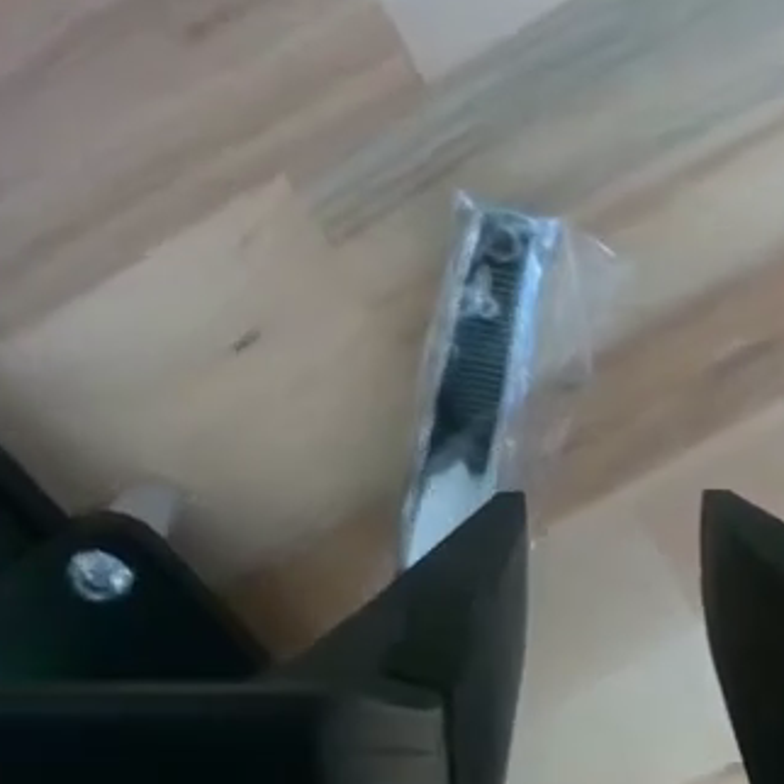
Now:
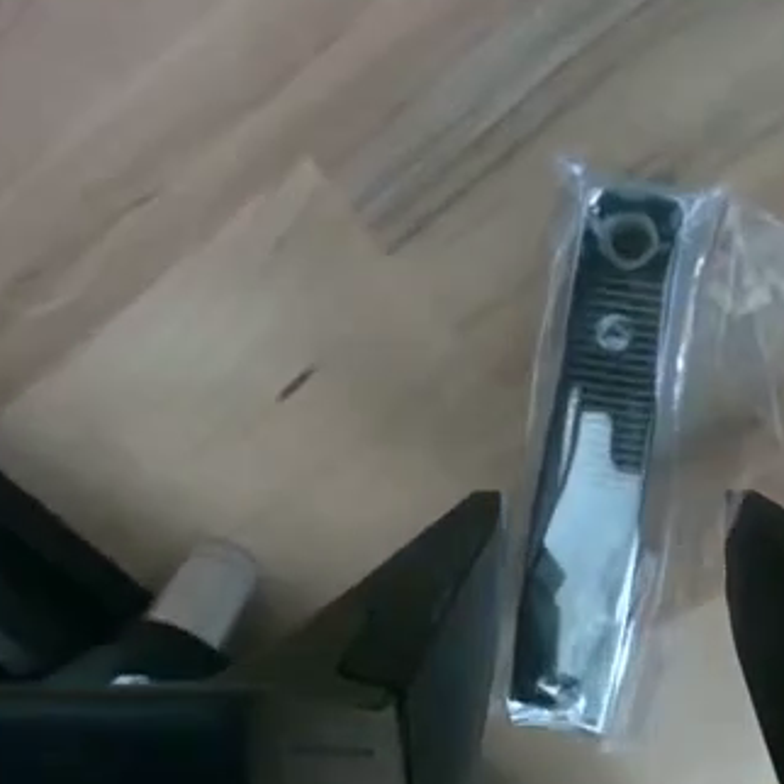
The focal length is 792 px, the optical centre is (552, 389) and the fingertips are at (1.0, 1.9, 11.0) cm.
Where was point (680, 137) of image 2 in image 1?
[540, 183]
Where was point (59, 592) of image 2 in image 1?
[7, 506]
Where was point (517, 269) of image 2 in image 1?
[422, 264]
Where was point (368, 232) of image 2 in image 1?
[321, 230]
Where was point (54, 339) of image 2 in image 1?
[49, 296]
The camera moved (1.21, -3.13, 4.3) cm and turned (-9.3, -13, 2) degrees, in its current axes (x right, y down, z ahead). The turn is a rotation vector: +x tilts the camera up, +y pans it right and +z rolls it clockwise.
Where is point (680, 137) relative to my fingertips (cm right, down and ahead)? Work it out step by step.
Same point in image 1: (540, 183)
Lens distortion: small
With the camera's turn undone = (540, 183) rotated by (9.3, 13, -2) degrees = (717, 29)
Disparity in y = 29 - 137 = -108 px
Pixels from centre = 29 - 389 = -360 px
Depth = (focal length · move down - pixels from centre · move ahead) / disparity = (792 · (-3.13) - (-360) · 4.3) / (-108) = (-2478.96 - (-1548)) / (-108) = -930.96 / (-108) = 8.6 cm
Right of the camera = (x - centre x) · depth / focal length = (680 - 552) · 8.6 / 792 = 1.4 cm
Down from the camera = (y - centre y) · depth / focal length = (137 - 389) · 8.6 / 792 = -2.7 cm
From the fingertips = (right, down, depth) - fingertips = (1.4, -2.7, 8.6) - (1.0, 1.9, 11.0) = (0.4, -4.6, -2.4) cm
Between the fingers? no
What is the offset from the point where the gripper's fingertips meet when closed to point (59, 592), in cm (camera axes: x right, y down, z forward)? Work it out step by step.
Same point in image 1: (7, 506)
Lens distortion: small
With the camera's turn undone = (7, 506) rotated by (9.3, 13, -2) degrees = (246, 384)
Disparity in y = 384 - 592 = -208 px
Pixels from centre = 384 - 389 = -5 px
Depth = (focal length · move down - pixels from centre · move ahead) / disparity = (792 · (-3.13) - (-5) · 4.3) / (-208) = (-2478.96 - (-21.5)) / (-208) = -2457.46 / (-208) = 11.8 cm
Right of the camera = (x - centre x) · depth / focal length = (59 - 552) · 11.8 / 792 = -7.3 cm
Down from the camera = (y - centre y) · depth / focal length = (592 - 389) · 11.8 / 792 = 3.0 cm
From the fingertips = (right, down, depth) - fingertips = (-7.3, 3.0, 11.8) - (1.0, 1.9, 11.0) = (-8.3, 1.1, 0.8) cm
Between the fingers? no
